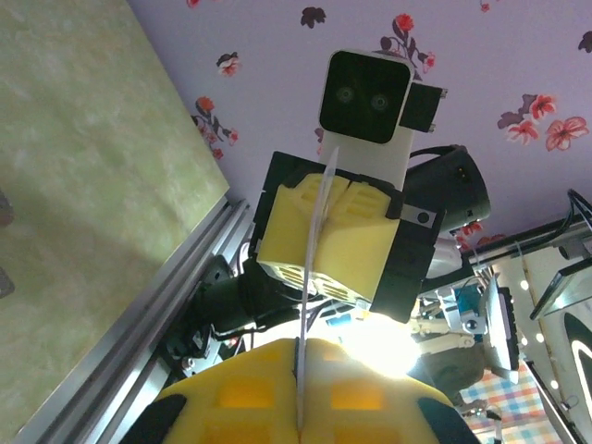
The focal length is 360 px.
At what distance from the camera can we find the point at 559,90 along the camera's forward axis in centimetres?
61.6

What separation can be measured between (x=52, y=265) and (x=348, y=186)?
0.259 meters

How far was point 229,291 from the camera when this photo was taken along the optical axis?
422 mm

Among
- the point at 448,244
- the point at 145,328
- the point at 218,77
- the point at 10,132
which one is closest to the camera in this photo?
the point at 10,132

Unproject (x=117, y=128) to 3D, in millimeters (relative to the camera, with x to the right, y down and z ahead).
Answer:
(-216, -113, 437)

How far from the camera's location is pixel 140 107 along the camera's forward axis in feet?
1.639

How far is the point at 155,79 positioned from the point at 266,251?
1.762 ft

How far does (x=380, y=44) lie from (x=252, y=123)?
26.1 centimetres

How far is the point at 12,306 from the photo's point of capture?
252 millimetres

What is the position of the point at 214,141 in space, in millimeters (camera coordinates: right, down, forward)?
(-157, -155, 698)

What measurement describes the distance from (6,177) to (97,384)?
0.592ft

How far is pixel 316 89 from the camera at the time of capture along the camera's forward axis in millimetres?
645

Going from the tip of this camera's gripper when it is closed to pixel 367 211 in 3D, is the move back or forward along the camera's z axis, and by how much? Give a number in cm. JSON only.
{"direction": "forward", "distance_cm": 5.2}

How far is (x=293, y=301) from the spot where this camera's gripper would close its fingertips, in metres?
0.293

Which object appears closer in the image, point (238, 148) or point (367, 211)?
point (367, 211)

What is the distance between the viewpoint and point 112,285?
0.341 meters

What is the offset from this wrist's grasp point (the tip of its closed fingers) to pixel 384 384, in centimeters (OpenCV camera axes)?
(1.5, 0.0, -2.8)

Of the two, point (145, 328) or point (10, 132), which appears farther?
point (145, 328)

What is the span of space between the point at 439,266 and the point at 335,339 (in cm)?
49.8

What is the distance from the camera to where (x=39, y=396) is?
0.811ft

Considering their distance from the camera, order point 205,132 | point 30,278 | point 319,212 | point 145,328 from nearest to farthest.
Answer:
point 319,212 → point 30,278 → point 145,328 → point 205,132

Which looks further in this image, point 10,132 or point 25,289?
point 10,132

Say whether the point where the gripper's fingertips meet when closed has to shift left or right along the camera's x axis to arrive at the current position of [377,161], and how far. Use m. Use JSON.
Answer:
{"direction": "right", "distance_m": 0.044}

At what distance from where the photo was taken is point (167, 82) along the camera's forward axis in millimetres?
611

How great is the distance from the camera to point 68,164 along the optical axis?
1.138ft

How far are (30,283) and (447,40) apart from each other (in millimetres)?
659

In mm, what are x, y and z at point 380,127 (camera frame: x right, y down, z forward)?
(44, -50, 190)
